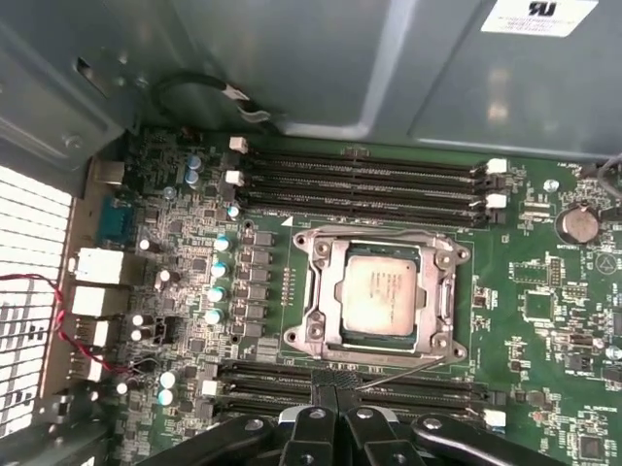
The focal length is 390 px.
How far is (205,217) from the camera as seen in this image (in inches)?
9.03

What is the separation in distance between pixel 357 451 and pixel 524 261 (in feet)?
0.578

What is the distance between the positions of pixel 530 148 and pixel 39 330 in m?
0.279

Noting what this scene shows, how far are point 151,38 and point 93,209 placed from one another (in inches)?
3.96

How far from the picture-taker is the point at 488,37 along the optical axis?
0.451 ft

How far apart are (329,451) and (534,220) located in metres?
0.199

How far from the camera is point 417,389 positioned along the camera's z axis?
0.688 ft

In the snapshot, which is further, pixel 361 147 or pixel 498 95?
pixel 361 147

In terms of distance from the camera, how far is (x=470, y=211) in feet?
0.736

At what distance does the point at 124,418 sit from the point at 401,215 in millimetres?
196

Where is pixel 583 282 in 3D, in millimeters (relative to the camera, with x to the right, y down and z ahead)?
(159, 26, 221)

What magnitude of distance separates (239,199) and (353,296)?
0.084 meters

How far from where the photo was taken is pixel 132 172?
8.73 inches

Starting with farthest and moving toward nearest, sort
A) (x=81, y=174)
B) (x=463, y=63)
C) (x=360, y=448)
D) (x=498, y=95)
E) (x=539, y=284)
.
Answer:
(x=539, y=284)
(x=81, y=174)
(x=498, y=95)
(x=463, y=63)
(x=360, y=448)

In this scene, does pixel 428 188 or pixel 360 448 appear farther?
pixel 428 188

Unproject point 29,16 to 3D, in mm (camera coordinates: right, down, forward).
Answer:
(-91, -72, 123)

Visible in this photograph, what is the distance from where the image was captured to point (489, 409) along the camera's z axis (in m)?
0.199

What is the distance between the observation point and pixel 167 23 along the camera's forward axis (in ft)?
0.490

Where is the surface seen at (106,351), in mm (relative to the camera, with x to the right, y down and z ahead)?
(-112, 62, 208)

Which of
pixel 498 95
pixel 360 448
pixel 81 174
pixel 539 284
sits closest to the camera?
pixel 360 448

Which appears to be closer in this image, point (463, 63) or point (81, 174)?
point (463, 63)

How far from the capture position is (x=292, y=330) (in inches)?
8.56

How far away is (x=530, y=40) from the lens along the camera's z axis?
137 mm
